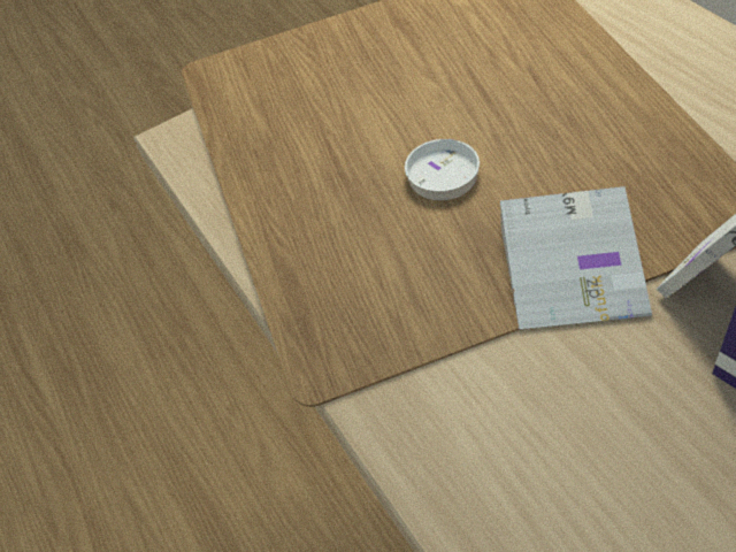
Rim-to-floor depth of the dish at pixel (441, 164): 1.0 centimetres
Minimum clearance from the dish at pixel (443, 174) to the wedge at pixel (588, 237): 4.4 centimetres
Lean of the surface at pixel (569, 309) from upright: 74°
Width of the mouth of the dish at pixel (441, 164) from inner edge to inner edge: 5.7 centimetres
